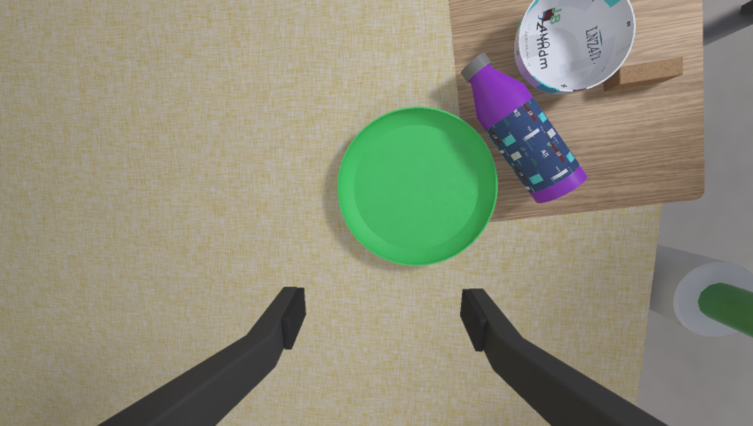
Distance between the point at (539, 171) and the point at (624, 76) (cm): 14
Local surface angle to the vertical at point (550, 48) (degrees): 90
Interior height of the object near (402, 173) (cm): 2
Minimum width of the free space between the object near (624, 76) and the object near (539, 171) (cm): 8
